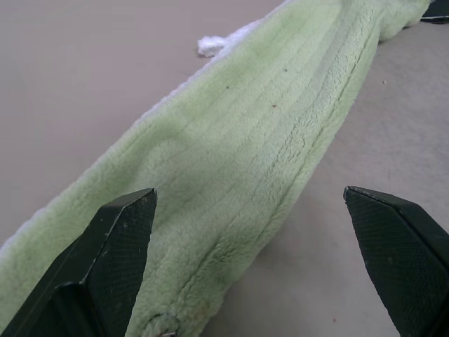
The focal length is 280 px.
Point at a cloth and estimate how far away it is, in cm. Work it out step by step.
Pixel: (259, 141)
Endpoints: (157, 103), (275, 233)
Size in pixels = √((275 - 157)² + (233 - 103)²) = 176 px
True size ≈ 9.3 cm
Depth = focal length · true size / size in pixels = 280 · 9.3 / 176 = 14.8 cm
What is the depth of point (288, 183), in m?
0.137
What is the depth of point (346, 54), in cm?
18.7
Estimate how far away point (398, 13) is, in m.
0.216
